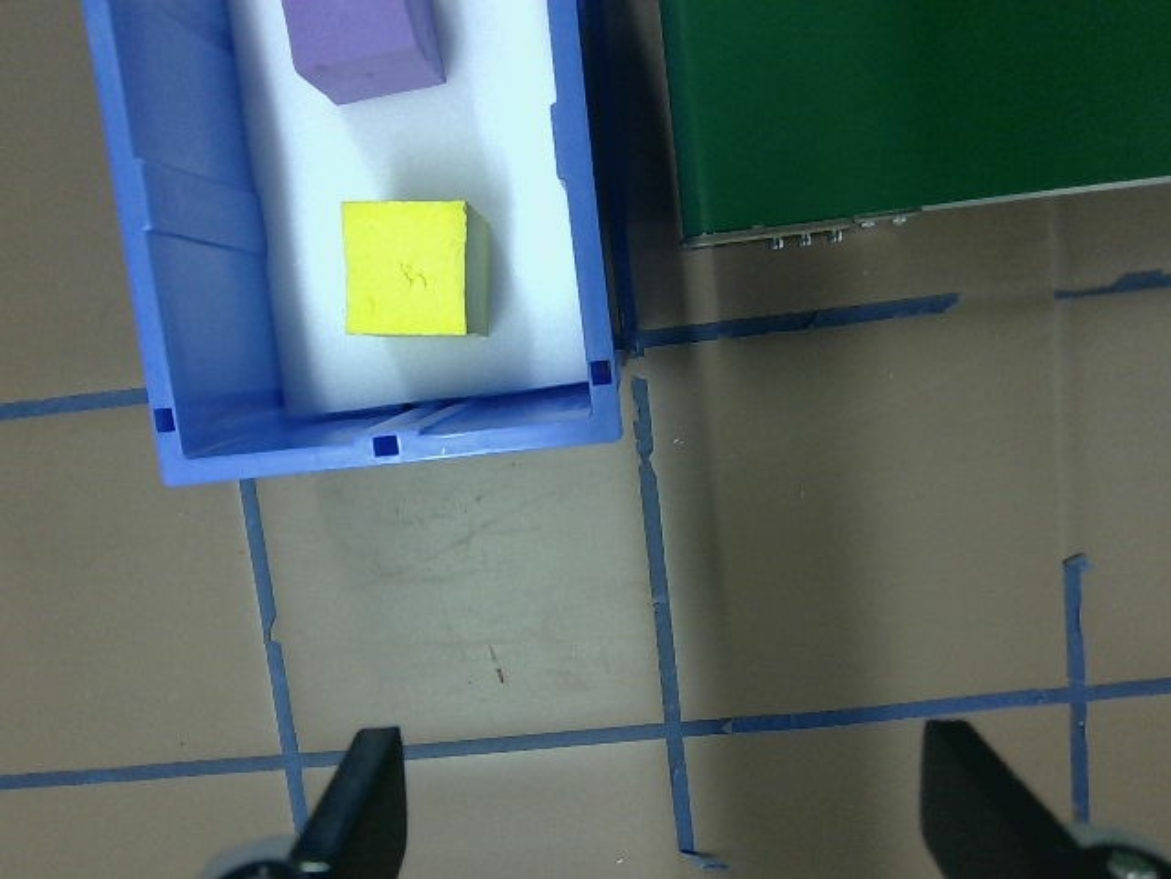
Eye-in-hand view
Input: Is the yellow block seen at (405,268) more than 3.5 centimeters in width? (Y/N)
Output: Y.
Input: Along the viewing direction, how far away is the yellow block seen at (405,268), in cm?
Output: 40.8 centimeters or so.
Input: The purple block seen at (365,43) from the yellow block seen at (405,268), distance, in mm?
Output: About 107 millimeters, straight-line.
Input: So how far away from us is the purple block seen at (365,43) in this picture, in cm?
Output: It's 40.0 centimeters away.
